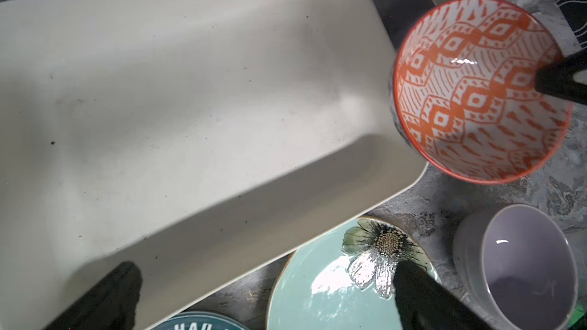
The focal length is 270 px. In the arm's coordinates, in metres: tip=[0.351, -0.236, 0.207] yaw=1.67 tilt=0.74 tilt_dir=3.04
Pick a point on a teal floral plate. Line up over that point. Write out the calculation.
Teal floral plate: pixel (334, 329)
Going straight down, the gripper lands at: (233, 229)
Gap right in the image ≈ 0.107 m
Gap up in the image ≈ -0.095 m
Image right, in the arm's axes = (cos(yaw), sin(yaw)) = (cos(1.67), sin(1.67)) = (-0.099, 0.995)
Image up, in the arm's axes = (-sin(yaw), cos(yaw)) = (-0.995, -0.099)
Move = gap right × image right + gap up × image up = 0.107 × (-0.099, 0.995) + (-0.095) × (-0.995, -0.099) = (0.084, 0.116) m
New position = tip + move = (0.351, -0.236) + (0.084, 0.116) = (0.435, -0.120) m
Length of the move = √(0.084² + 0.116²) = 0.143 m
Lined up before the move (within 0.02 m)? 0.143 ≥ 0.02, so no
